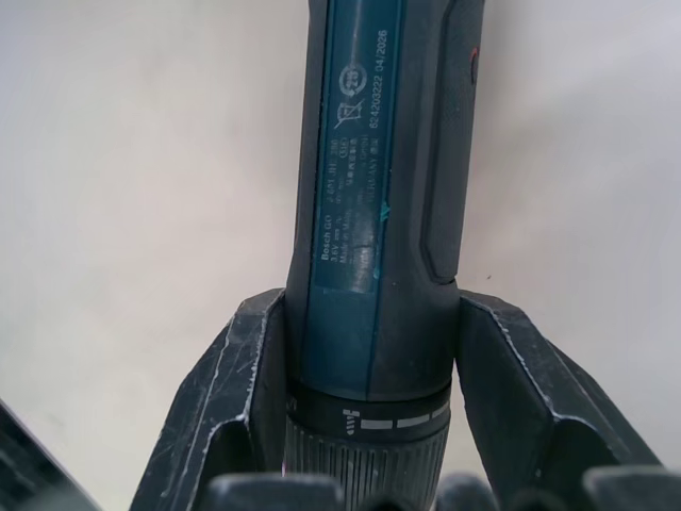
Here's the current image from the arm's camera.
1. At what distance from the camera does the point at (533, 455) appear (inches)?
2.5 inches.
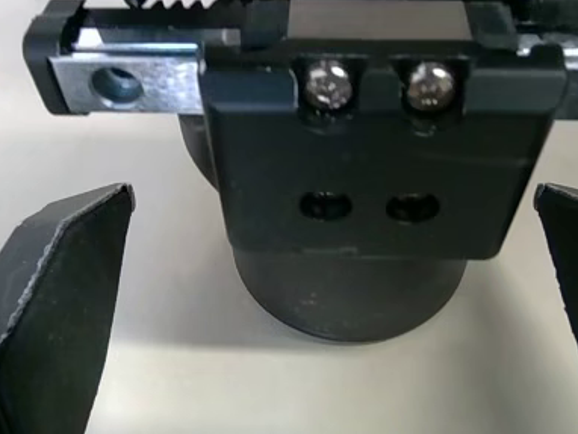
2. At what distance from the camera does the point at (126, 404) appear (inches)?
3.9 inches.
